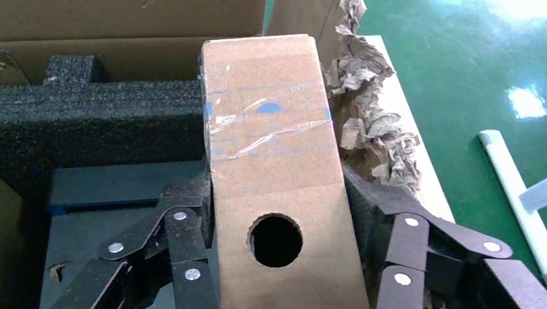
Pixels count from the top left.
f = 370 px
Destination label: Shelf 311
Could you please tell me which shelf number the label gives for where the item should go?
Shelf 311
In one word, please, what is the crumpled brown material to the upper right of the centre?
Paper
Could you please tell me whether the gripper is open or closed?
Partly open, around an object
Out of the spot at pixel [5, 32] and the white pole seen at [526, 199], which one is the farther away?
The white pole seen at [526, 199]
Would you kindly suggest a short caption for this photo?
Gripper holding a cardboard box
